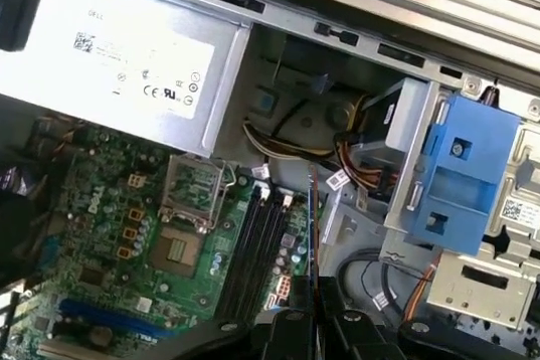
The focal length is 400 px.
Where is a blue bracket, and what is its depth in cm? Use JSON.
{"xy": [468, 148], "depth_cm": 22.1}
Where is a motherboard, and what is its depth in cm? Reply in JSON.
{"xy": [168, 241], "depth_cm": 36.5}
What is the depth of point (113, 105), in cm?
22.1
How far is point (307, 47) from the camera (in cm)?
22.3
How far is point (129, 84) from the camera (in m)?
0.221
